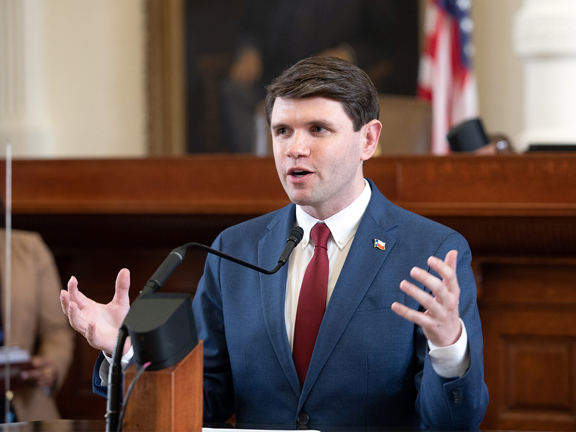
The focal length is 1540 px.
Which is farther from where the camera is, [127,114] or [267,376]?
[127,114]

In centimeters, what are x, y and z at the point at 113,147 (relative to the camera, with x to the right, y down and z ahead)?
(-148, -58, 1310)

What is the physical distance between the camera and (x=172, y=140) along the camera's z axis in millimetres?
13032

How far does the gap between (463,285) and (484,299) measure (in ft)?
7.83

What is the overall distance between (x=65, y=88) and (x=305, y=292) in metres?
9.72

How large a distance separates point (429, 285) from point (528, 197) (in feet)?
9.05

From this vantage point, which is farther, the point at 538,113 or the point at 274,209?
the point at 538,113

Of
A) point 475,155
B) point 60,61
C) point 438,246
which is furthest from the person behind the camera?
point 60,61

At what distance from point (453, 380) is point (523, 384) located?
2.63 meters

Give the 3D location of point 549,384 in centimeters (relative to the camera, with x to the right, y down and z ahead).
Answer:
(90, 58, 530)

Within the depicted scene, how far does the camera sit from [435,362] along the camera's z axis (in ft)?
9.12

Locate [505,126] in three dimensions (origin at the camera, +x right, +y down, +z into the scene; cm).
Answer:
(164, -68, 1157)

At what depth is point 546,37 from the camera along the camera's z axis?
9562mm

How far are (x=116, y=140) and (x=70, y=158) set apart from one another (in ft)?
23.9

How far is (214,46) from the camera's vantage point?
13.1m

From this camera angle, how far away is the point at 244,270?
137 inches

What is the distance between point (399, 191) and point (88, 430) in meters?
2.84

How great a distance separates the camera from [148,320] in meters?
2.34

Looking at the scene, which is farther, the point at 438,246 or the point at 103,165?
the point at 103,165

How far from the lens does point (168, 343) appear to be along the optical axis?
7.65 feet

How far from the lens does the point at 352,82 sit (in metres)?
3.13

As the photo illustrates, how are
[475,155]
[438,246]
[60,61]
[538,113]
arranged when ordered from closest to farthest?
[438,246] < [475,155] < [538,113] < [60,61]

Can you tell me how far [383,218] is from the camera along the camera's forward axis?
3.40m
